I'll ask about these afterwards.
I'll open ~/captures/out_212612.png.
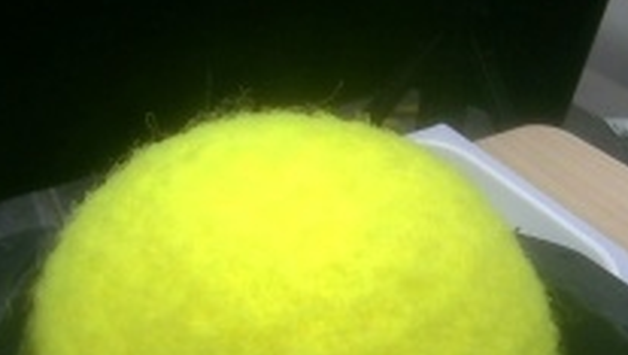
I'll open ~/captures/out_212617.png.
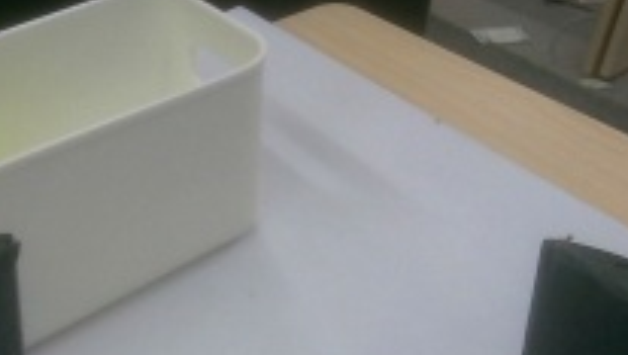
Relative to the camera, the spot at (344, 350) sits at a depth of 27 cm.
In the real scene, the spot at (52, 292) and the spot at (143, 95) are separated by 13 cm, point to point.
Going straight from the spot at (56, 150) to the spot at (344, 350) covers 14 cm.
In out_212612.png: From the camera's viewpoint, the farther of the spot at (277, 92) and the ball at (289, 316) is the spot at (277, 92).
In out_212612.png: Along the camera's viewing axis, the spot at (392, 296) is 7 cm out.
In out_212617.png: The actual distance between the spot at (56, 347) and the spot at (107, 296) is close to 3 cm.
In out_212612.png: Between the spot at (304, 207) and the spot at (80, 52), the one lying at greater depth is the spot at (80, 52).
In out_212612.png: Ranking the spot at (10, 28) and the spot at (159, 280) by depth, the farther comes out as the spot at (10, 28).
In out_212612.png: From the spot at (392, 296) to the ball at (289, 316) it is 1 cm.
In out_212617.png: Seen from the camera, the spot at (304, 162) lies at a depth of 37 cm.
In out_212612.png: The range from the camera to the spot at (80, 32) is 103 cm.
